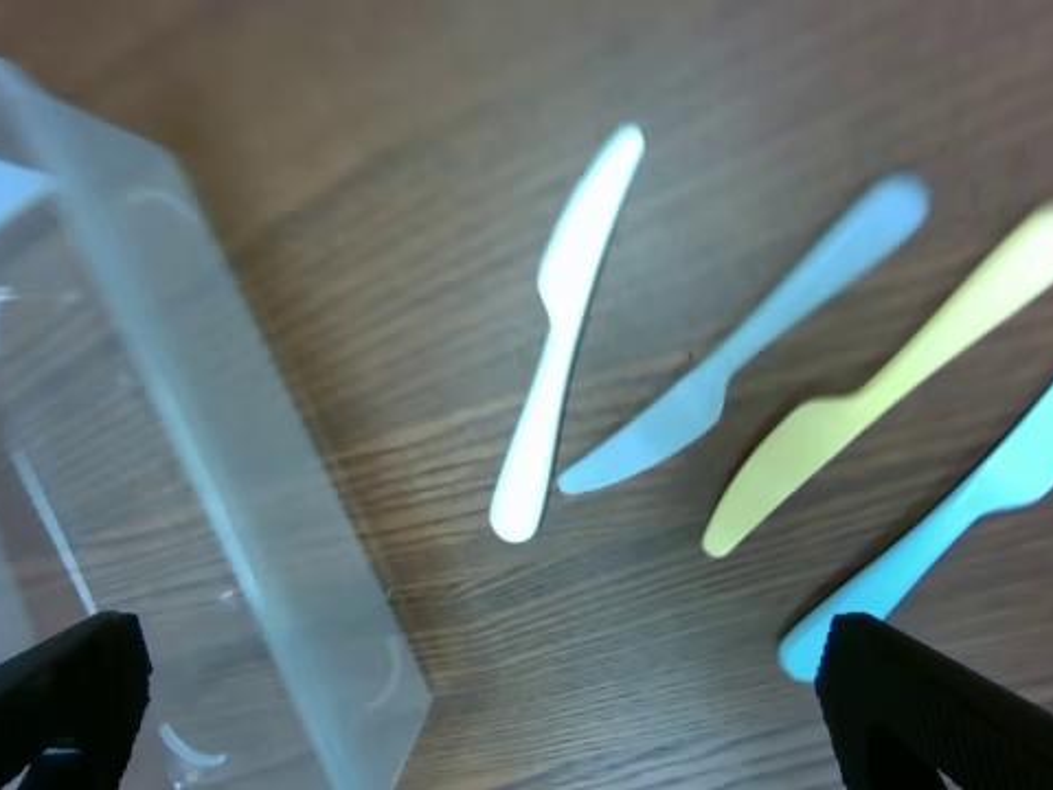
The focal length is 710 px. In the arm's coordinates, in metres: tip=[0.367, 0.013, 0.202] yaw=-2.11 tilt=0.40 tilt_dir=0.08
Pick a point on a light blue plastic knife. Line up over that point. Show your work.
Light blue plastic knife: pixel (1027, 464)
Where the gripper would land: (595, 426)
Offset right in the picture: about 0.157 m
Offset up in the picture: about -0.007 m
Picture right, in the arm's axes = (cos(yaw), sin(yaw)) = (cos(-2.11), sin(-2.11)) = (-0.513, -0.858)
Picture up, in the arm's axes = (-sin(yaw), cos(yaw)) = (0.858, -0.513)
Move = offset right * picture right + offset up * picture up = 0.157 * (-0.513, -0.858) + (-0.007) * (0.858, -0.513) = (-0.087, -0.131) m
Goal = tip + move = (0.367, 0.013) + (-0.087, -0.131) = (0.280, -0.118) m
Length of the move = sqrt((-0.087)^2 + (-0.131)^2) = 0.157 m
Lined up before moving (within 0.02 m)? 0.157 >= 0.02, so no
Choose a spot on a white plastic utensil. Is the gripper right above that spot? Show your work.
White plastic utensil: pixel (573, 255)
Where the gripper would land: (595, 426)
Offset right in the picture: about -0.011 m
Offset up in the picture: about 0.070 m
Picture right, in the arm's axes = (cos(yaw), sin(yaw)) = (cos(-2.11), sin(-2.11)) = (-0.513, -0.858)
Picture up, in the arm's axes = (-sin(yaw), cos(yaw)) = (0.858, -0.513)
Move = offset right * picture right + offset up * picture up = -0.011 * (-0.513, -0.858) + 0.070 * (0.858, -0.513) = (0.066, -0.026) m
Goal = tip + move = (0.367, 0.013) + (0.066, -0.026) = (0.433, -0.013) m
Length of the move = sqrt(0.066^2 + (-0.026)^2) = 0.071 m
Lined up (within 0.02 m)? 0.071 >= 0.02, so no
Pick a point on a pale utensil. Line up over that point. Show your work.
Pale utensil: pixel (1040, 251)
Where the gripper would land: (595, 426)
Offset right in the picture: about 0.155 m
Offset up in the picture: about 0.070 m
Picture right, in the arm's axes = (cos(yaw), sin(yaw)) = (cos(-2.11), sin(-2.11)) = (-0.513, -0.858)
Picture up, in the arm's axes = (-sin(yaw), cos(yaw)) = (0.858, -0.513)
Move = offset right * picture right + offset up * picture up = 0.155 * (-0.513, -0.858) + 0.070 * (0.858, -0.513) = (-0.019, -0.169) m
Goal = tip + move = (0.367, 0.013) + (-0.019, -0.169) = (0.348, -0.156) m
Length of the move = sqrt((-0.019)^2 + (-0.169)^2) = 0.170 m
Lined up before moving (within 0.02 m)? 0.170 >= 0.02, so no
